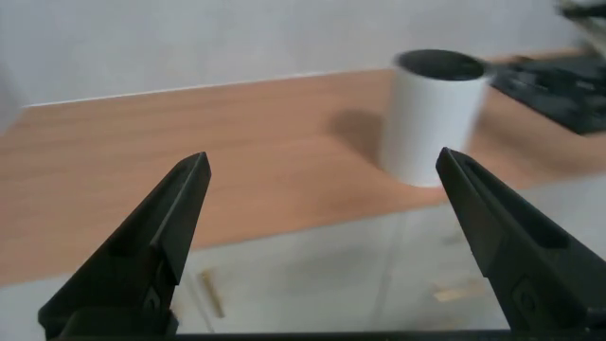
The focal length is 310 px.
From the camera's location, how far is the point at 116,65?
2.760 ft

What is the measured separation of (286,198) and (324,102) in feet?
1.27

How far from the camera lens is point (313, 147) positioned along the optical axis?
655 mm

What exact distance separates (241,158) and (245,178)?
6.7cm

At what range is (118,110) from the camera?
0.82 metres

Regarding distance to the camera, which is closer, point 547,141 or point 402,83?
point 402,83

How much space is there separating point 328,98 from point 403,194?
411 mm

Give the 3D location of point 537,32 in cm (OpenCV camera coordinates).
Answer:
(88.7, -52.9, 113.4)

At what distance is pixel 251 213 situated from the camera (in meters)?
0.50

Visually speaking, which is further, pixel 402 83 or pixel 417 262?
pixel 417 262

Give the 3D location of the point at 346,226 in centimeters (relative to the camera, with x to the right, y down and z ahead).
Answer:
(8.1, 9.3, 54.6)

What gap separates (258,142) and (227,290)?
30.8 centimetres

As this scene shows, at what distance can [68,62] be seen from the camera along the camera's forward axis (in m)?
0.81

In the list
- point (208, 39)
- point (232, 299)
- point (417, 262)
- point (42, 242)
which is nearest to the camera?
point (42, 242)

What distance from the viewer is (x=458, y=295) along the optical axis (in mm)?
863

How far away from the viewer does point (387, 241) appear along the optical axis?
62.0 centimetres

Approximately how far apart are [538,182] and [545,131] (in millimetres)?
225

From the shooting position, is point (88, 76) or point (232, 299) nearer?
point (232, 299)

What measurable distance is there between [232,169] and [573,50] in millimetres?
1426

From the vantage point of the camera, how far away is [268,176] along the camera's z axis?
57.8 cm

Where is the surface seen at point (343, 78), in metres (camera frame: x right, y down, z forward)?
(0.134, -0.302, 0.968)

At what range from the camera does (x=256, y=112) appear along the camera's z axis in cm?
79.0

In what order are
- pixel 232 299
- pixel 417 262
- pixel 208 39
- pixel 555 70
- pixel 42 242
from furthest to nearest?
1. pixel 555 70
2. pixel 208 39
3. pixel 417 262
4. pixel 232 299
5. pixel 42 242
